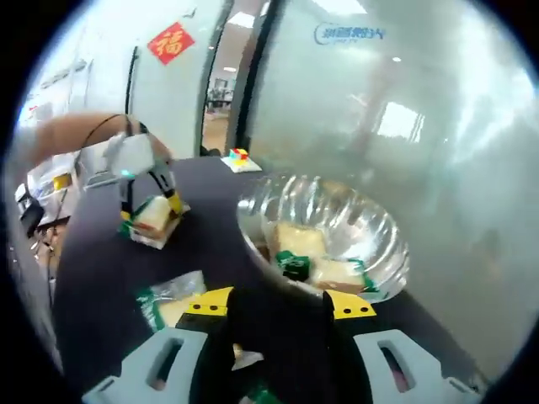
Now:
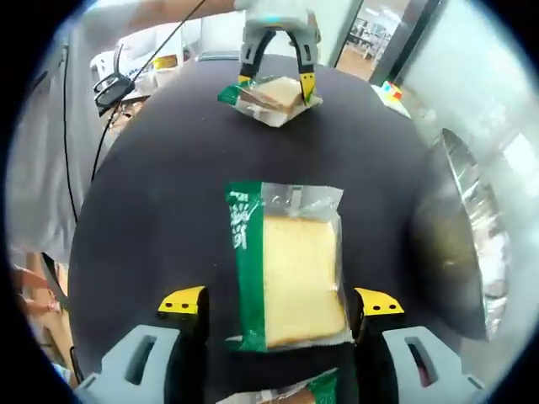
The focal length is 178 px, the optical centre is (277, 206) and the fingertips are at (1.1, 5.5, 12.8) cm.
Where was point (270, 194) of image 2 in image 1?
[159, 291]
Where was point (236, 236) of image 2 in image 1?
[149, 321]
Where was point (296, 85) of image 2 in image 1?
[166, 205]
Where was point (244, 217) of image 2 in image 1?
[150, 309]
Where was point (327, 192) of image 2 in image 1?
[192, 275]
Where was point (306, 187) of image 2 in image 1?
[178, 277]
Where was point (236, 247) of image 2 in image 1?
[151, 327]
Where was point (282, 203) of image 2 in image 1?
[167, 293]
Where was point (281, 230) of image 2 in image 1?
[171, 308]
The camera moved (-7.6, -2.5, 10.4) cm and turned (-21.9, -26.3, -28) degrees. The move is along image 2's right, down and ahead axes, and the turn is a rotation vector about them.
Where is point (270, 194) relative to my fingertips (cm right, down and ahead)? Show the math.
Match in image 1: (159, 291)
Lens distortion: too large to triangulate
Depth ≈ 16.4 cm
Right of the camera = (x - centre x) × depth / focal length = (270 - 277) × 16.4 / 178 = -0.6 cm
Down from the camera = (y - centre y) × depth / focal length = (194 - 206) × 16.4 / 178 = -1.1 cm
Offset = (right, down, depth) - fingertips = (-0.6, -1.1, 16.4) - (1.1, 5.5, 12.8) = (-1.7, -6.6, 3.6) cm
Is that point where the fingertips would close? no
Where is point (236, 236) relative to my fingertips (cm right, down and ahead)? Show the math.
Match in image 1: (149, 321)
Lens distortion: too large to triangulate
Depth ≈ 13.7 cm
Right of the camera ≈ -3.3 cm
Down from the camera ≈ 2.4 cm
Offset = (right, down, depth) - fingertips = (-3.3, 2.4, 13.7) - (1.1, 5.5, 12.8) = (-4.4, -3.1, 0.9) cm
Is that point where the fingertips would close? no
